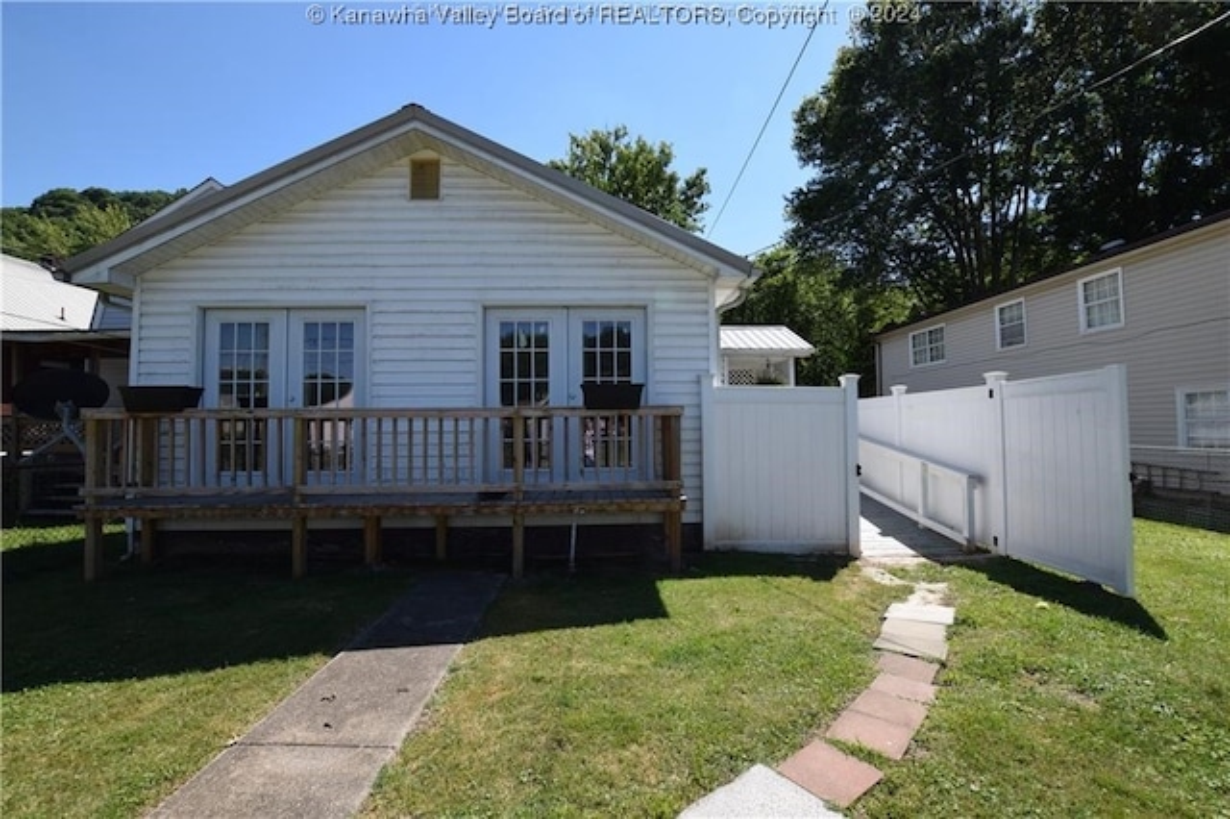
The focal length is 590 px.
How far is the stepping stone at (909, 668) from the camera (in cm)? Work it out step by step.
Opposite edges: (878, 660), (936, 674)
Actual size ~ 33.1 cm
Apparent size = sqrt((936 - 878)**2 + (674 - 660)**2) = 60 px
Distance from the camera = focal length * actual size / apparent size = 590 * 33.1 / 60 = 325.5 cm
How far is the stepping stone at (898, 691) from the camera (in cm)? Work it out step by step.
Opposite edges: (871, 682), (934, 696)
Actual size ~ 32.9 cm
Apparent size = sqrt((934 - 871)**2 + (696 - 682)**2) = 65 px
Distance from the camera = focal length * actual size / apparent size = 590 * 32.9 / 65 = 298.6 cm
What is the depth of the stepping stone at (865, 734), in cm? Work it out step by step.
Opposite edges: (832, 723), (907, 748)
Actual size ~ 34.6 cm
Apparent size = sqrt((907 - 832)**2 + (748 - 723)**2) = 79 px
Distance from the camera = focal length * actual size / apparent size = 590 * 34.6 / 79 = 258.4 cm
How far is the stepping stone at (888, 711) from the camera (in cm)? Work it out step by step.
Opposite edges: (856, 699), (924, 719)
Actual size ~ 33.8 cm
Apparent size = sqrt((924 - 856)**2 + (719 - 699)**2) = 71 px
Distance from the camera = focal length * actual size / apparent size = 590 * 33.8 / 71 = 280.9 cm
